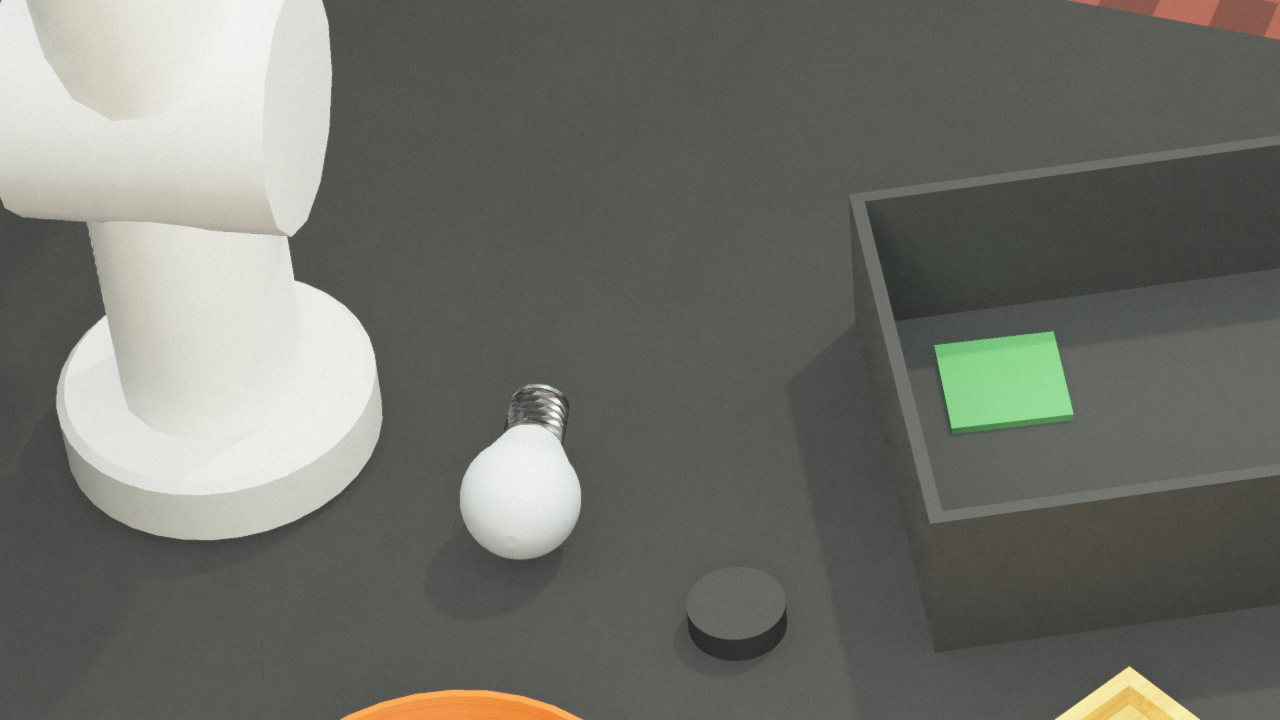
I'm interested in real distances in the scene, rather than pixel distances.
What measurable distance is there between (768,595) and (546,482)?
0.102 metres

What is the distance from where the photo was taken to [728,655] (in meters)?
1.775

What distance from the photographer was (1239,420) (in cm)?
185.3

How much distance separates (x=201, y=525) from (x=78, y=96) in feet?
0.705

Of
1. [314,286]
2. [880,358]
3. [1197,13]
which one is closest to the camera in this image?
[880,358]

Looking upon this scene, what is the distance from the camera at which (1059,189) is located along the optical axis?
6.142ft

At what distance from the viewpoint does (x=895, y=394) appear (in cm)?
178.6

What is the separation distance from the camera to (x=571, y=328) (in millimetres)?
1928

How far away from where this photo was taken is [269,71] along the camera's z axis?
5.608 ft

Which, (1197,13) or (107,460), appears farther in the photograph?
(1197,13)

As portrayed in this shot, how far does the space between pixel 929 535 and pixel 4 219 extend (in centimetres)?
51.0

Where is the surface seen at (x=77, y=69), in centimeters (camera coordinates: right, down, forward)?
(-21.9, -11.3, 169.9)

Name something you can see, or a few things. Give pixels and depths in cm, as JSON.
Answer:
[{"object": "tile", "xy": [1003, 382], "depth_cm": 187.5}, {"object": "cap", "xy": [736, 613], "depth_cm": 177.8}]

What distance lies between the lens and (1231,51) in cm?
203.4

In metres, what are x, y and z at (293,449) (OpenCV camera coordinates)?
(-0.145, 0.038, 1.834)

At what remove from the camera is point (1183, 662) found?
1760 mm

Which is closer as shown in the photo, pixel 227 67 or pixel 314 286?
pixel 227 67

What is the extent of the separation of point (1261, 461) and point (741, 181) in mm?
293
